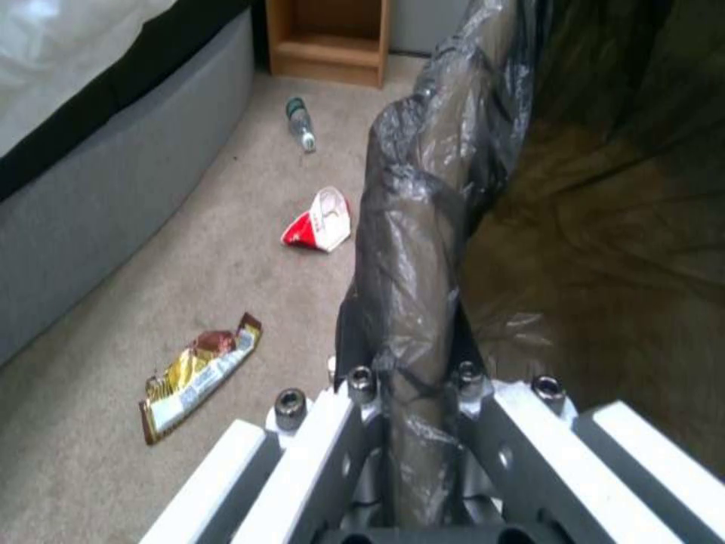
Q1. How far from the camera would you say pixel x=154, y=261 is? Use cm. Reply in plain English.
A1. Pixel x=154, y=261 sits 68.4 centimeters from the camera.

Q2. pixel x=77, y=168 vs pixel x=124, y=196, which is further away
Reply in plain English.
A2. Of the pair pixel x=77, y=168 and pixel x=124, y=196, the one farther out is pixel x=124, y=196.

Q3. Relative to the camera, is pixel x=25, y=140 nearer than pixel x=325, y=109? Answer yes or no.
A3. Yes.

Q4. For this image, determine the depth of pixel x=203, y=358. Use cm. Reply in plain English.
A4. The distance between the camera and pixel x=203, y=358 comes out to 52.8 centimeters.

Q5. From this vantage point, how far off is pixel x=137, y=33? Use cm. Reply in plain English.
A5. The camera is separated from pixel x=137, y=33 by 58.3 centimeters.

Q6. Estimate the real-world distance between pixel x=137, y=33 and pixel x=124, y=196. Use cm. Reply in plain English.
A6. The straight-line distance between pixel x=137, y=33 and pixel x=124, y=196 is 20.1 centimeters.

